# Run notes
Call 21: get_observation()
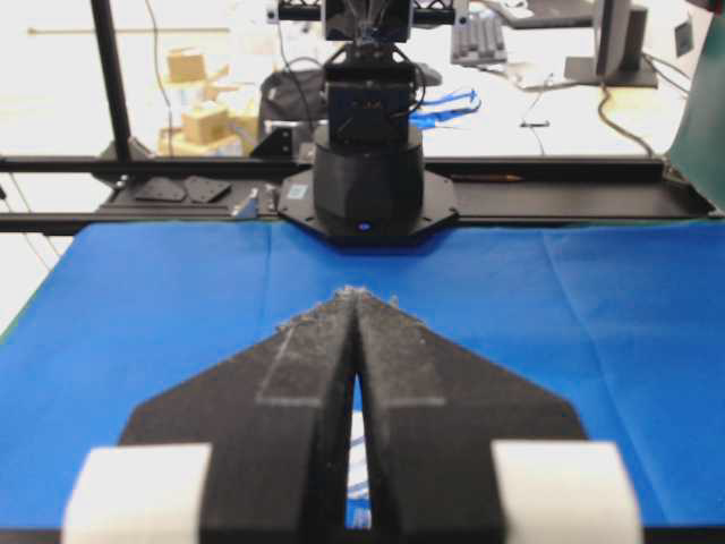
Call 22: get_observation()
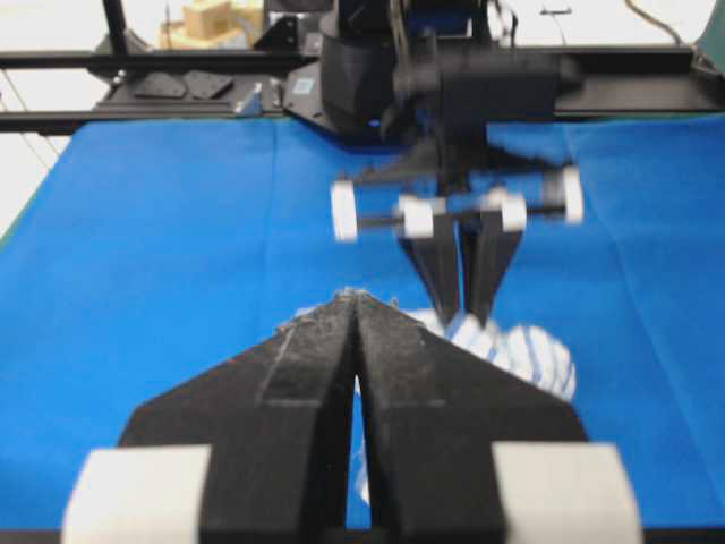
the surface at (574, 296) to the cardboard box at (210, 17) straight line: 2511 millimetres
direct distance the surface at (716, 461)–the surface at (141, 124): 626 millimetres
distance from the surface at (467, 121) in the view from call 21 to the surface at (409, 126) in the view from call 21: 521 millimetres
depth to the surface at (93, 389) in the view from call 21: 581 millimetres
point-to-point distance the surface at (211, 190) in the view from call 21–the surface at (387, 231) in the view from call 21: 258 millimetres
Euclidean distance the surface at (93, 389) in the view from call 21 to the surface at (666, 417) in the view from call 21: 444 millimetres
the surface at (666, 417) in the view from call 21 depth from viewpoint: 559 millimetres
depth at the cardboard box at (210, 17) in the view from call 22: 2748 millimetres
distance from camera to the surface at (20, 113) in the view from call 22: 791 millimetres
